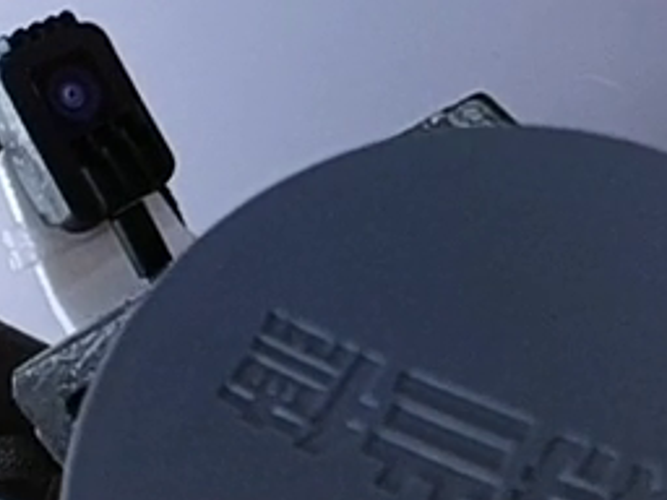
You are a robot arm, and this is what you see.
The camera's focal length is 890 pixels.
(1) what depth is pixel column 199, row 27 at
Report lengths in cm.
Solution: about 64.0 centimetres
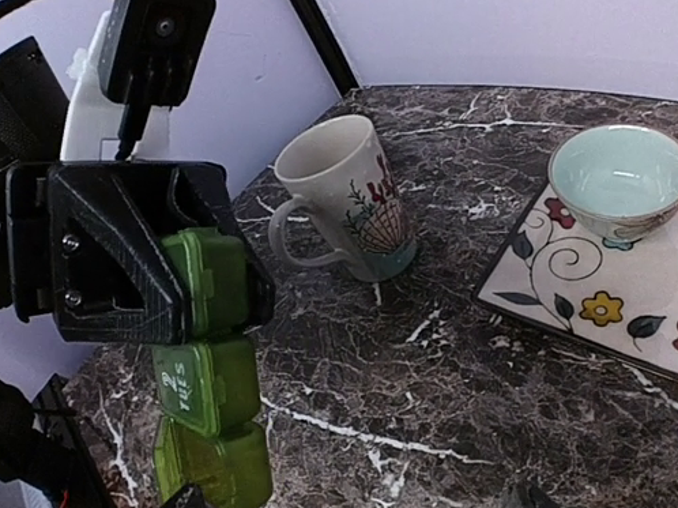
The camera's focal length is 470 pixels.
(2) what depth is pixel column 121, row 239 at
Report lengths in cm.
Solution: about 12.8 centimetres
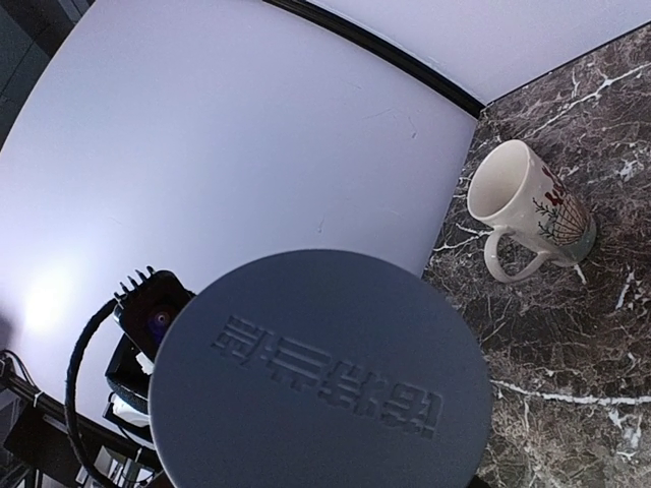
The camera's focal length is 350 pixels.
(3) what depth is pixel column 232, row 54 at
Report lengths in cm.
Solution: about 63.2 centimetres
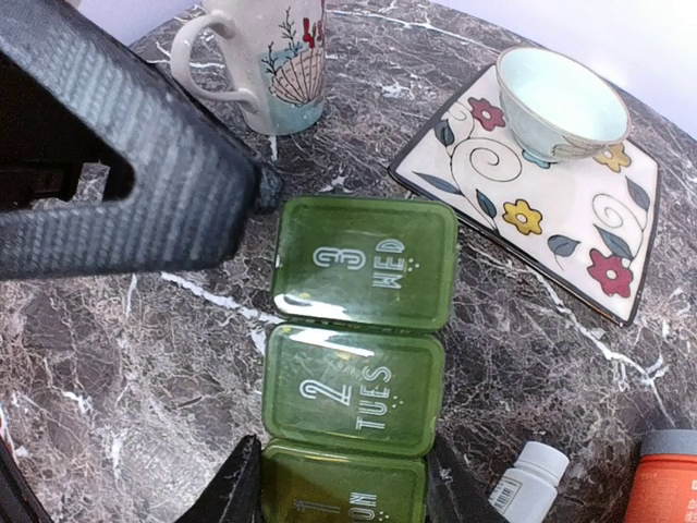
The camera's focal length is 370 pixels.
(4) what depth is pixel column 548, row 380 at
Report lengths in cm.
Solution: about 20.3 centimetres
